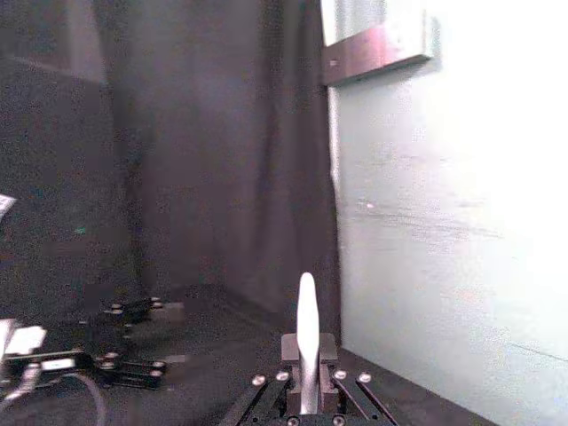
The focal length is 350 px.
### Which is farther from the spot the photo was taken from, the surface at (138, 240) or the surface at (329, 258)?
The surface at (329, 258)

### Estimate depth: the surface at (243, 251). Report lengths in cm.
84.9 centimeters

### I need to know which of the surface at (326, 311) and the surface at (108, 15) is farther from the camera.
The surface at (326, 311)

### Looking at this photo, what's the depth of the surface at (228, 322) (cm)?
62.3 centimeters

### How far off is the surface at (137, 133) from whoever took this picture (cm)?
71.4 centimeters

